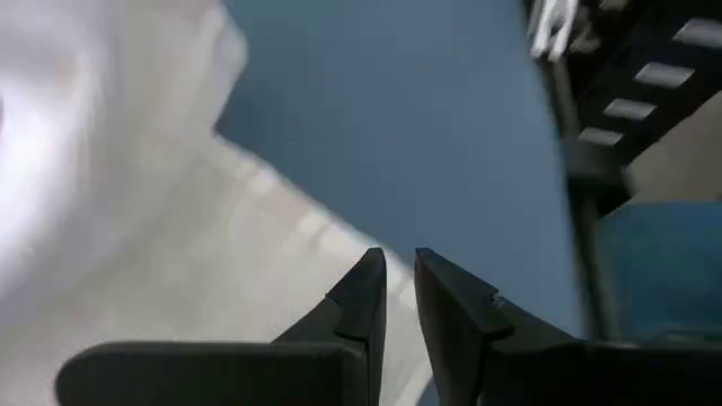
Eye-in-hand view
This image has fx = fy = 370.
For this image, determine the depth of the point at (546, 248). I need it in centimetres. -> Roughly 15.6 cm.
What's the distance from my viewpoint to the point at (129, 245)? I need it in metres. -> It's 0.135 m away.
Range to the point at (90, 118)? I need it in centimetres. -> It's about 15.3 cm away.
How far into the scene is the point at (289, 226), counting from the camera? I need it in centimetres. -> I'd estimate 14.7 cm.
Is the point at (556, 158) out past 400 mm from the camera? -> no
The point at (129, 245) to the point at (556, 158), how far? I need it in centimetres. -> 19.4 cm
